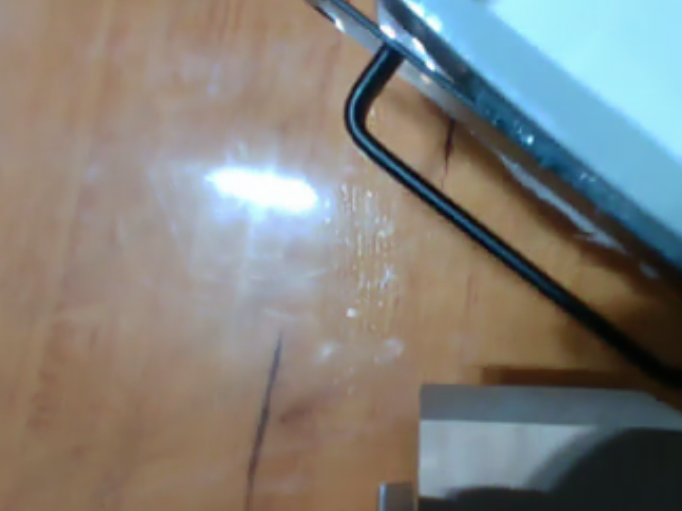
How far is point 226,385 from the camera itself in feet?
1.44

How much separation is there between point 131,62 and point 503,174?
6.93 inches

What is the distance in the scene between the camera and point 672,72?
335mm

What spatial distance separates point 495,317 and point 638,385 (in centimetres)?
7.2

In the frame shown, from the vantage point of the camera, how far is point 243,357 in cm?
43.8

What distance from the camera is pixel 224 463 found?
439 millimetres

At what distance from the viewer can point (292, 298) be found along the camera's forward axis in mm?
437

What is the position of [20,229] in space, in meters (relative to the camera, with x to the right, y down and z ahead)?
(-0.146, -0.012, 0.443)

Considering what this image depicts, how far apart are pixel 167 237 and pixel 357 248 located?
87 mm

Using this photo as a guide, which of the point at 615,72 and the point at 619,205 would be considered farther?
the point at 615,72

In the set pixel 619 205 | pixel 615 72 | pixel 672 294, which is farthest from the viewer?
pixel 672 294

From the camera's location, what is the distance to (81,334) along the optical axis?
44.2 centimetres

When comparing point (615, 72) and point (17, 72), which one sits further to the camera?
point (17, 72)

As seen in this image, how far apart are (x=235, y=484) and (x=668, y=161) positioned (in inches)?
10.61

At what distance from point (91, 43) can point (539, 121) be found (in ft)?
0.86

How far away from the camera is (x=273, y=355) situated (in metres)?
0.44

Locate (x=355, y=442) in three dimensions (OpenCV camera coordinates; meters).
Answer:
(0.007, 0.086, 0.436)

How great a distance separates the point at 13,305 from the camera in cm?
44.4

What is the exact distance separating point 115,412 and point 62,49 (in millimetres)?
167

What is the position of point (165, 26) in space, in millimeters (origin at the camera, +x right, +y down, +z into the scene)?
(-79, -104, 440)

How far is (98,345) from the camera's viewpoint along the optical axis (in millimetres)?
442

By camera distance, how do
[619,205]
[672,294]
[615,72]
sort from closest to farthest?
[619,205] → [615,72] → [672,294]

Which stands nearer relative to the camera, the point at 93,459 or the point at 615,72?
the point at 615,72
